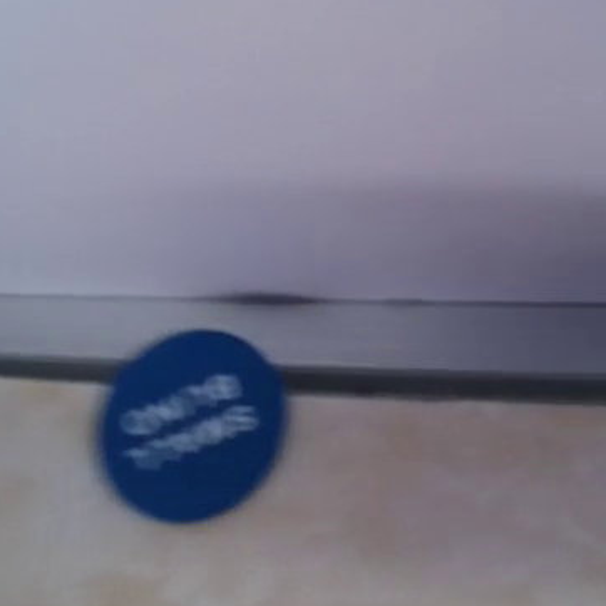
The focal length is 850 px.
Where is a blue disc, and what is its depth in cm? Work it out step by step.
Location: (191, 422)
Opposite edges: (161, 520), (223, 334)
Apparent size = √((223 - 161)² + (520 - 334)²) = 196 px
Physical size ≈ 4.8 cm
Distance = focal length × physical size / apparent size = 850 × 4.8 / 196 = 20.8 cm
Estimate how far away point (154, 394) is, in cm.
20.5
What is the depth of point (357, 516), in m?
0.19
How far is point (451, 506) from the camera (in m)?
0.18
